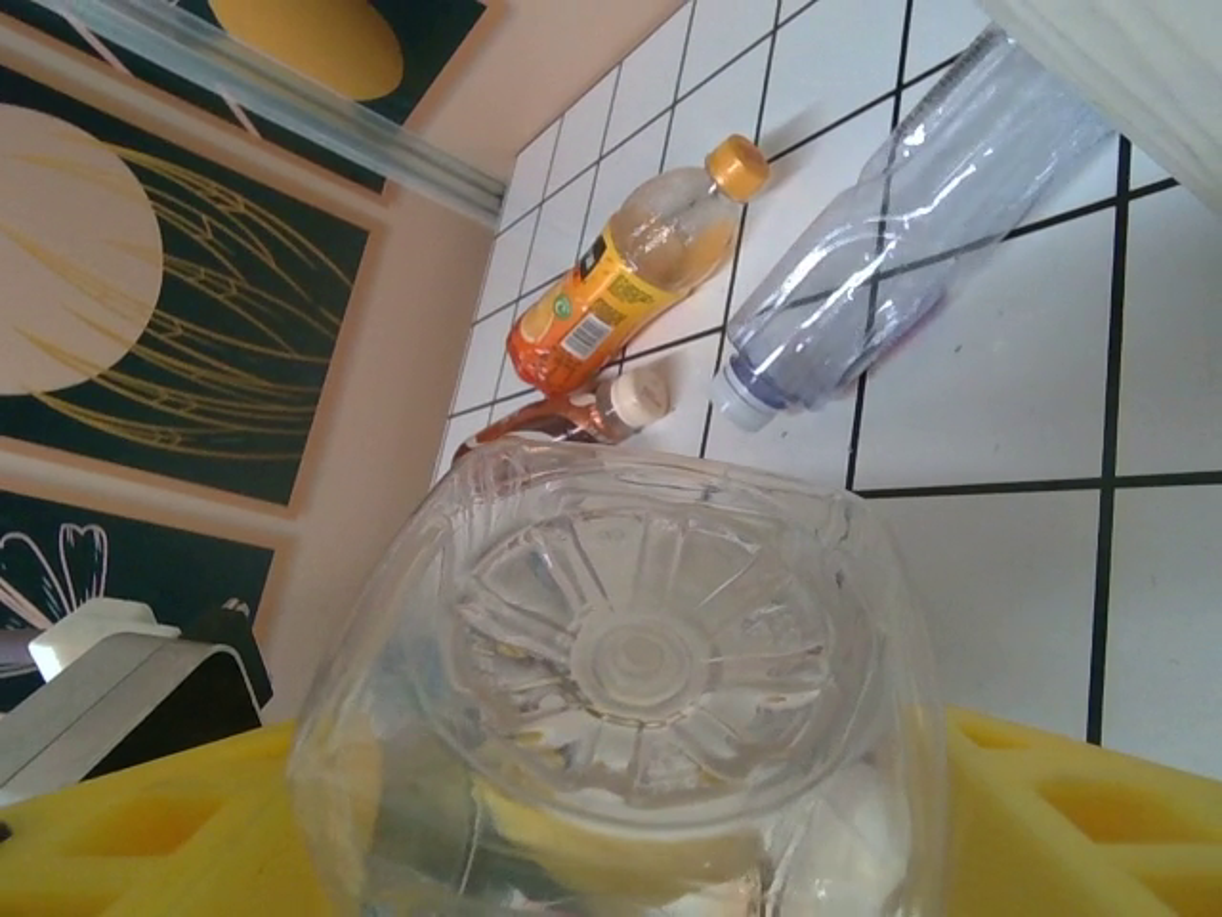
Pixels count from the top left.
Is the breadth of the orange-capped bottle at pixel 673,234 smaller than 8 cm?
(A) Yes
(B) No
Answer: (A)
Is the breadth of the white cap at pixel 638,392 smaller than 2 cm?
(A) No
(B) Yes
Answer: (A)
